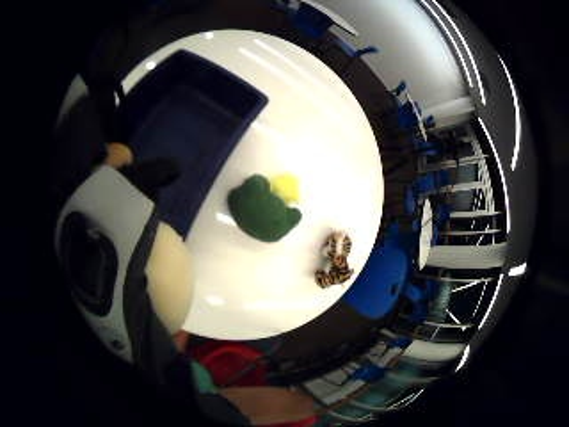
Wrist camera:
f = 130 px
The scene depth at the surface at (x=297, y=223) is 24.8 cm.
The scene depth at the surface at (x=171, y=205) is 18.4 cm.
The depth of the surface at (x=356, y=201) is 44.3 cm.
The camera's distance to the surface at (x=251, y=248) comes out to 27.9 cm.
